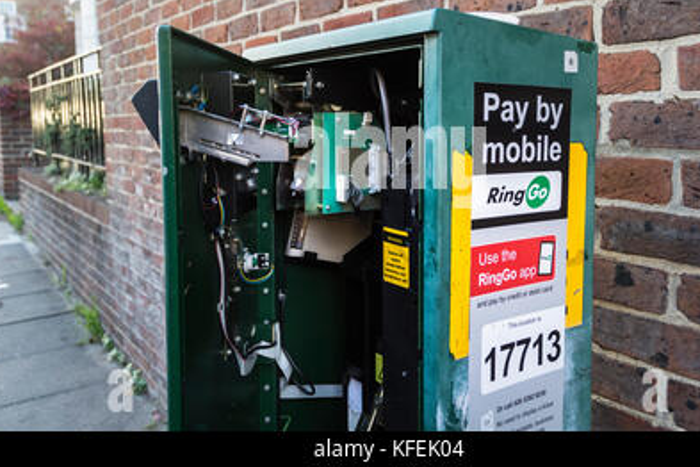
the pay by mobile sign near column 519, row 259 est. width:
0.121 meters
